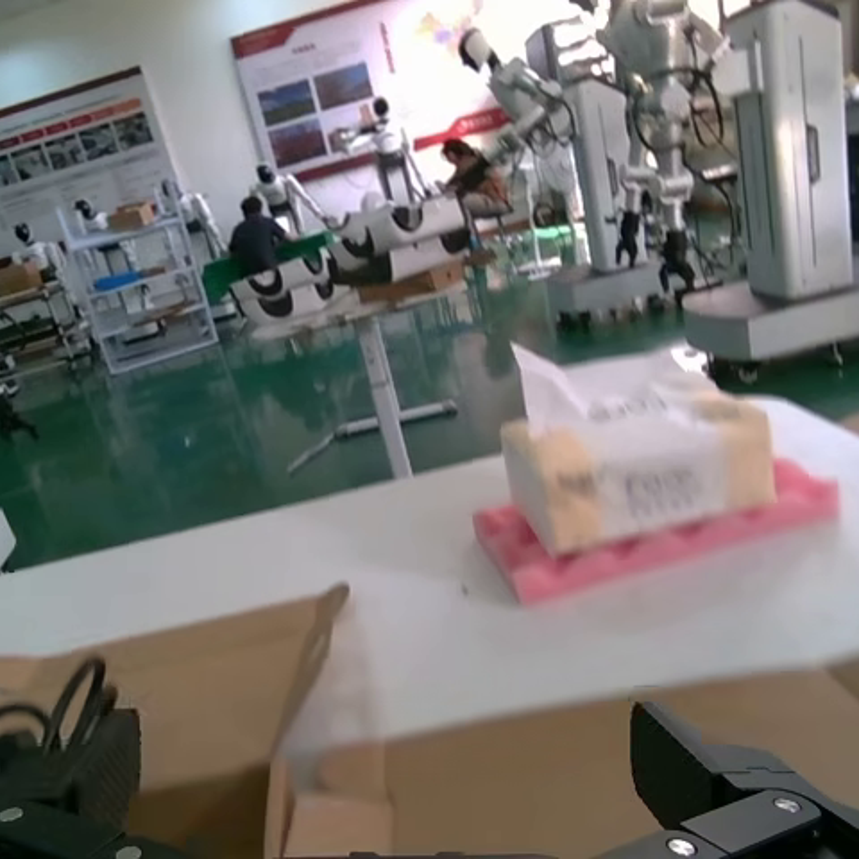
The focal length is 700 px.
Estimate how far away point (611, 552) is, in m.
0.481
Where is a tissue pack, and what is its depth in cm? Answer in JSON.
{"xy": [663, 455], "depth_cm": 45.5}
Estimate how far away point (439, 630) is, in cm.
48.5
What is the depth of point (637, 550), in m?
0.481
